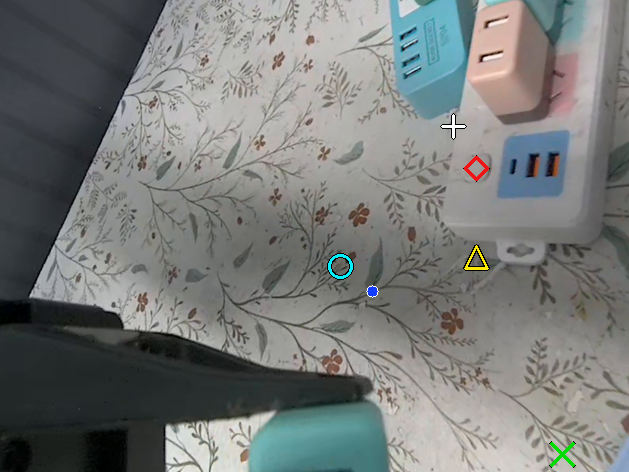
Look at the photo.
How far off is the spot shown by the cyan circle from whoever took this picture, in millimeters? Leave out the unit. 373
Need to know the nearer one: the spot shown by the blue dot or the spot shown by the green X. spot shown by the green X
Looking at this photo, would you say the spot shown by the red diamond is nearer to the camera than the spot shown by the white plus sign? yes
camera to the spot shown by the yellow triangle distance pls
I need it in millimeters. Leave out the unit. 305
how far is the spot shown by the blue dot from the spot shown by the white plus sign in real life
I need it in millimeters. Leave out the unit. 115
